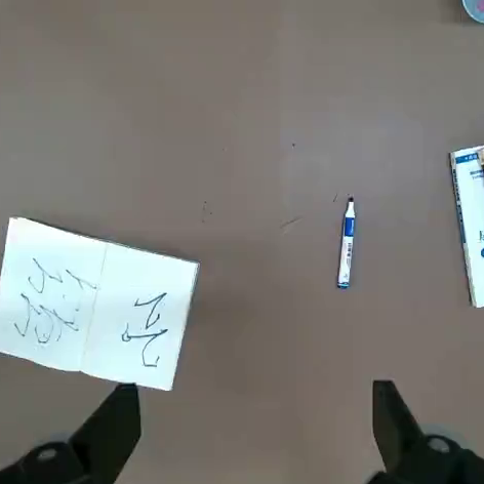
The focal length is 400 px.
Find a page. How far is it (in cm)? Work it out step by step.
Location: (50, 266)
Edges: (31, 360), (58, 229)
Span in the image = √((58 - 31)² + (360 - 229)²) = 134 px
True span ≈ 21.4 cm
Depth = focal length · true span / span in the image = 400 · 21.4 / 134 = 63.9 cm
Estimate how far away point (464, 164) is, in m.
0.573
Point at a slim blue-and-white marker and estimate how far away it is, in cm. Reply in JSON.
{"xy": [349, 217], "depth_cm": 58.7}
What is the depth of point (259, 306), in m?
0.613
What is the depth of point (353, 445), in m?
0.641
